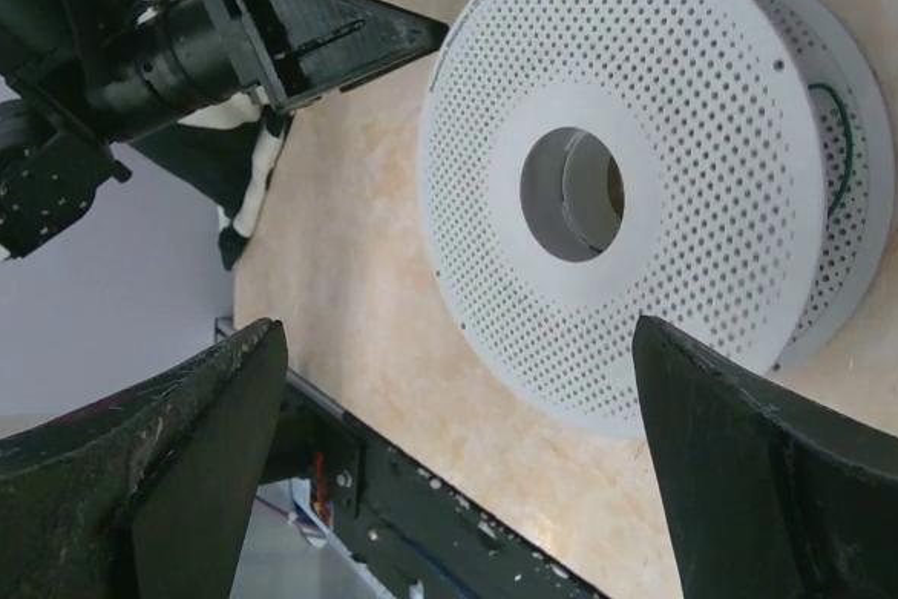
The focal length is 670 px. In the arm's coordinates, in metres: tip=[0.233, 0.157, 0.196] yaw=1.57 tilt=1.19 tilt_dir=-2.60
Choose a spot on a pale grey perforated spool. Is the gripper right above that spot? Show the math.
Pale grey perforated spool: pixel (613, 43)
Where the gripper would land: (730, 310)
Gap right in the picture ≈ -0.034 m
Gap up in the picture ≈ 0.095 m
Picture right, in the arm's axes = (cos(yaw), sin(yaw)) = (cos(1.57), sin(1.57)) = (0.001, 1.000)
Picture up, in the arm's axes = (-sin(yaw), cos(yaw)) = (-1.000, 0.001)
Move = gap right × picture right + gap up × picture up = -0.034 × (0.001, 1.000) + 0.095 × (-1.000, 0.001) = (-0.095, -0.034) m
New position = tip + move = (0.233, 0.157) + (-0.095, -0.034) = (0.138, 0.123) m
Distance to move = √((-0.095)² + (-0.034)²) = 0.101 m
Lined up (within 0.02 m)? 0.101 ≥ 0.02, so no
